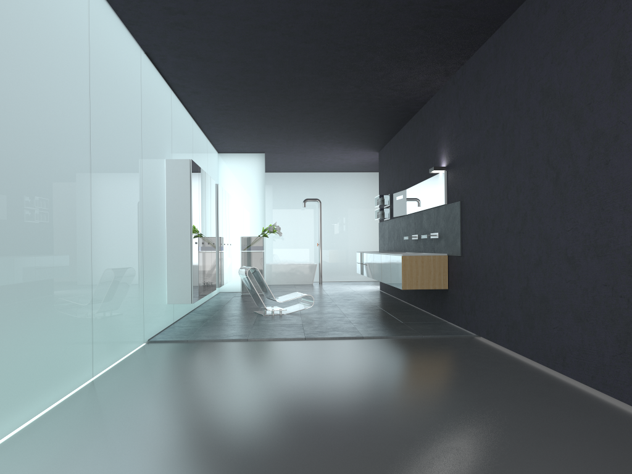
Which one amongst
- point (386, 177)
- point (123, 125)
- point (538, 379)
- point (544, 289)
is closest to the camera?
point (538, 379)

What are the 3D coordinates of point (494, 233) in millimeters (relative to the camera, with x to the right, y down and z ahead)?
(2187, -188, 6697)

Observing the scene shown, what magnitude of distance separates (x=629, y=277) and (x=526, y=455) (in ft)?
5.65

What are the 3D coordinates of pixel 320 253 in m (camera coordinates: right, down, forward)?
(0.15, 0.15, 18.05)

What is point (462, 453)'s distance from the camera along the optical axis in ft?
10.6

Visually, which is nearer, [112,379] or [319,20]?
[112,379]

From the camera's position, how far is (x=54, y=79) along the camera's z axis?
437 centimetres

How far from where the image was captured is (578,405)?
165 inches

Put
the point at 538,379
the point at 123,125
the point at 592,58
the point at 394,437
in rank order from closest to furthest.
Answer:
the point at 394,437 → the point at 592,58 → the point at 538,379 → the point at 123,125

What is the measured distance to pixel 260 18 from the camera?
6146 mm

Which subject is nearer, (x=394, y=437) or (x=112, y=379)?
(x=394, y=437)

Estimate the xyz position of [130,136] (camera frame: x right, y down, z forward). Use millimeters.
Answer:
(-2202, -1339, 6495)

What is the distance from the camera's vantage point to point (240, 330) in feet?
26.2

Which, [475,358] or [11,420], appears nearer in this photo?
[11,420]

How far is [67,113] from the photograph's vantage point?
4.63 meters

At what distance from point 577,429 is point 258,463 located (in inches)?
84.0

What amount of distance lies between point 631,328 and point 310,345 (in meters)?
3.71

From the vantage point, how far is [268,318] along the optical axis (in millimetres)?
9351

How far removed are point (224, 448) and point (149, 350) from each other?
354 centimetres

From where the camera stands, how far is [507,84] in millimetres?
6262

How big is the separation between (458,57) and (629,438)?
5.54 m

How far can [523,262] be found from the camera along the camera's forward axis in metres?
5.90

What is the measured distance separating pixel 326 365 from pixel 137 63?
14.4 ft
